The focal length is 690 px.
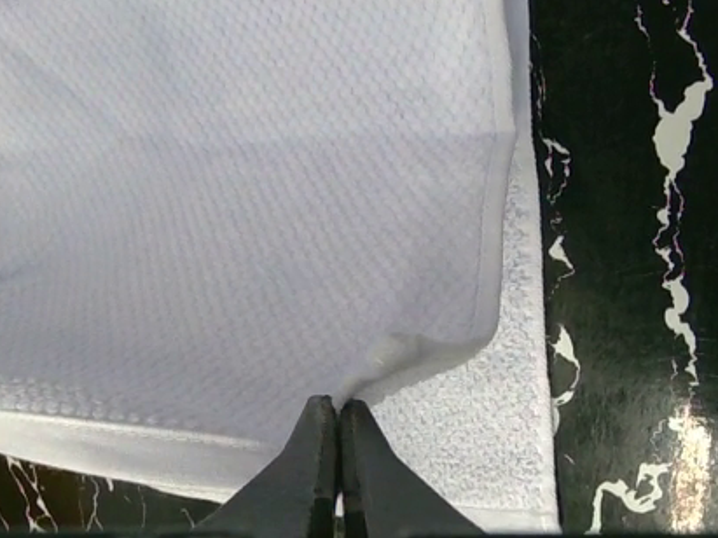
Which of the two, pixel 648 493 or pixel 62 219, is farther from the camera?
pixel 62 219

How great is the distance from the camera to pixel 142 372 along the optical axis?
0.211 m

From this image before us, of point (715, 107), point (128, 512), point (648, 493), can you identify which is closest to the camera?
point (715, 107)

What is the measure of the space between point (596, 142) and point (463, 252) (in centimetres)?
5.7

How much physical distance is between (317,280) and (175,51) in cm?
12.6

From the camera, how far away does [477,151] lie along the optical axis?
23.6 cm

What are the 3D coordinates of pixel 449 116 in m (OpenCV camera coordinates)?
(0.031, -0.052, 0.241)

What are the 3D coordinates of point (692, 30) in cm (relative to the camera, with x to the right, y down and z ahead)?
(10.0, -7.1, 21.2)

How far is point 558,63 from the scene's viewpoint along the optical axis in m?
0.231

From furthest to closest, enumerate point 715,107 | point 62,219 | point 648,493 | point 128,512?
point 128,512 → point 62,219 → point 648,493 → point 715,107

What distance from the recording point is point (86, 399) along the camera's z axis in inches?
7.95

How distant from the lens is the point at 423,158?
0.243 metres

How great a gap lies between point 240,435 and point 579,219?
0.135 metres

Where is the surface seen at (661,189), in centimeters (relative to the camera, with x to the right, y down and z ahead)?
(9.7, -2.5, 22.3)

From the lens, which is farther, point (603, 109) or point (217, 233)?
point (217, 233)

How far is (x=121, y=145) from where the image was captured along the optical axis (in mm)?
307

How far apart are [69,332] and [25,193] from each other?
10.3cm

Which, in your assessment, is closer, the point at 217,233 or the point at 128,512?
the point at 217,233

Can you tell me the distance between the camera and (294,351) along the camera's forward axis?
0.684 feet

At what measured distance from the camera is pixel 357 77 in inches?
10.03

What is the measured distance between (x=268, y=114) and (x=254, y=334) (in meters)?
0.098

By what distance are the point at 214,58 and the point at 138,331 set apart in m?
0.116

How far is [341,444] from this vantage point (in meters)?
0.116
